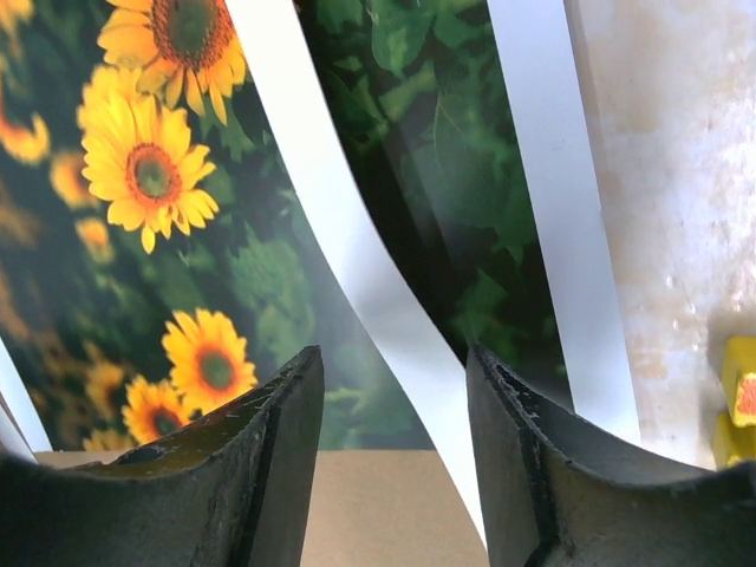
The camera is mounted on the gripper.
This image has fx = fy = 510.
Q1. If a marble started at the strip and rolled straight toward the right edge of the photo, would it cross the photo's centre line?
A1. no

Q2. If the camera had to face away from the strip, which way would it rotate, left or right?
A2. left

